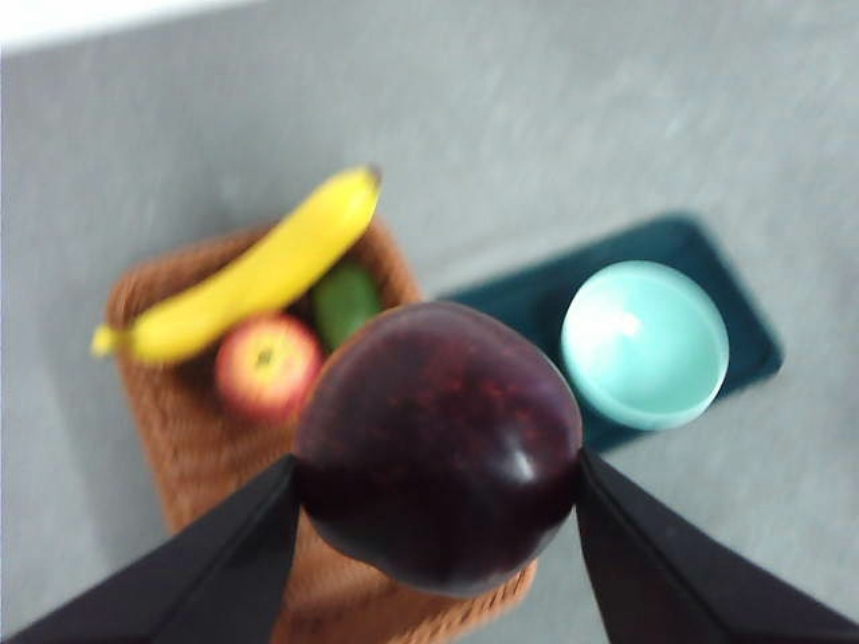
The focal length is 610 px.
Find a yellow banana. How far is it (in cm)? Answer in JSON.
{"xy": [254, 273], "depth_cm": 40.5}
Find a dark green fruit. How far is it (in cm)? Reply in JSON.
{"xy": [345, 301], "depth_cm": 41.4}
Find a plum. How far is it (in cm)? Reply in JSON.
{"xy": [440, 462], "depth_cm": 10.4}
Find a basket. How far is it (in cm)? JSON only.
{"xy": [168, 443], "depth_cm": 38.3}
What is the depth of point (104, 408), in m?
0.440
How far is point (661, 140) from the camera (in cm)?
58.9
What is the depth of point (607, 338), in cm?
49.8
